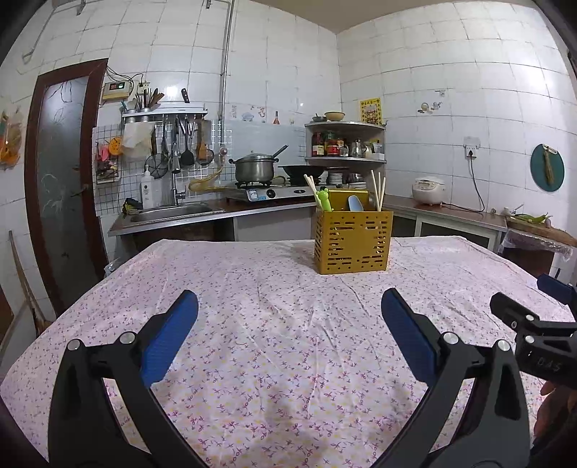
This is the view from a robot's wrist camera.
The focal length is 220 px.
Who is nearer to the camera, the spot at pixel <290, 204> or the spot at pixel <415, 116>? The spot at pixel <290, 204>.
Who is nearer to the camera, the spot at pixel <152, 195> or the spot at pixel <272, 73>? The spot at pixel <152, 195>.
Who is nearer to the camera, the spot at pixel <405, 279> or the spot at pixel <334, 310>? The spot at pixel <334, 310>.
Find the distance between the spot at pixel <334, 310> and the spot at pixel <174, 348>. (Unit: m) 0.3 m.
